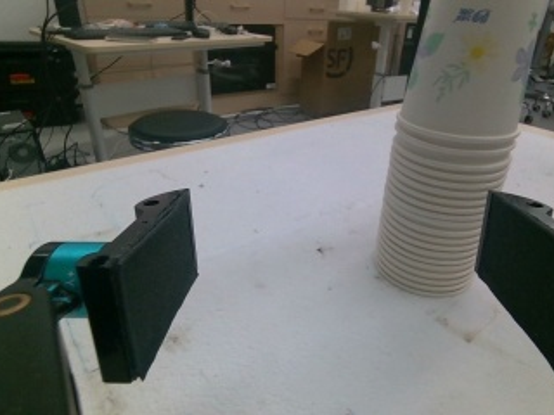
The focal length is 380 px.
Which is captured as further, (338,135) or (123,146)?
(123,146)

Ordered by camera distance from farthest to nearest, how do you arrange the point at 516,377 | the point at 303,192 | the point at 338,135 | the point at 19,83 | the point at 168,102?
the point at 19,83, the point at 168,102, the point at 338,135, the point at 303,192, the point at 516,377

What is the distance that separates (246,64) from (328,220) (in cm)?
267.1

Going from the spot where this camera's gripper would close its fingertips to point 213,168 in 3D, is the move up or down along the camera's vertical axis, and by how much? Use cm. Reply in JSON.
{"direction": "up", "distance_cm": 5.1}

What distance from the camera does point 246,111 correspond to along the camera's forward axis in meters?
2.870

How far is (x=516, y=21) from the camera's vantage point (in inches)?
6.77

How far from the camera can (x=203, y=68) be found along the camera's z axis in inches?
76.47

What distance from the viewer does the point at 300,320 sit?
0.230 metres

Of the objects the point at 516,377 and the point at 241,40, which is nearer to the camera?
the point at 516,377

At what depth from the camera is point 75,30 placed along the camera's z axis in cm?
141.6

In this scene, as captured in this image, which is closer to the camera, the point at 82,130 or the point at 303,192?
the point at 303,192

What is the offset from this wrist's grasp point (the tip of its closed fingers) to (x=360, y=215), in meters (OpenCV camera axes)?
(0.060, 0.000, 0.227)

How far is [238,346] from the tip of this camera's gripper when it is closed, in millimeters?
129

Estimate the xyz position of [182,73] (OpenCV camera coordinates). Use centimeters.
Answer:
(-47.3, -68.0, 193.2)

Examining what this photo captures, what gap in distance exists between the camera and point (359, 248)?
0.296 metres

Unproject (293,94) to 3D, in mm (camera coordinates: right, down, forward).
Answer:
(137, -909, 3005)

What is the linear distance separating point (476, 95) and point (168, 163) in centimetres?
33.6

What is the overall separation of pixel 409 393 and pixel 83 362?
0.559ft

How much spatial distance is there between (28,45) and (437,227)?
2537mm

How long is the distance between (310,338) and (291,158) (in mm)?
271

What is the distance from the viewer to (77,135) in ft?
7.233

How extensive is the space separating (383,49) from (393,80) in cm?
19.3

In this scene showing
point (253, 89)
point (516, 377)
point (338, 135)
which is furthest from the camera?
point (253, 89)

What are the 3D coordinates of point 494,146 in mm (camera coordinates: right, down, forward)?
(120, -34, 198)

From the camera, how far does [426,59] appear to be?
0.656ft

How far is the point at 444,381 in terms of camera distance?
0.630 feet

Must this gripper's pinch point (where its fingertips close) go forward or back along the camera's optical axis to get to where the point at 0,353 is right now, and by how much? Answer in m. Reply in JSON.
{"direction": "back", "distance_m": 0.059}
